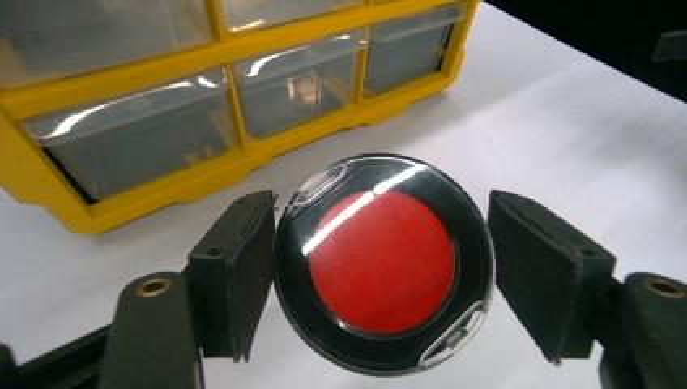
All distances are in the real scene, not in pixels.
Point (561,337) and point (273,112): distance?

Looks like 27.1 cm.

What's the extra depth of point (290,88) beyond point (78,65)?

Estimated 10.2 cm.

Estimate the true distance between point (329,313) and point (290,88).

They're about 24.7 cm apart.

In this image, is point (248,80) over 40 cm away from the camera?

no

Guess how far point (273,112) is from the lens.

30.0 cm or so.

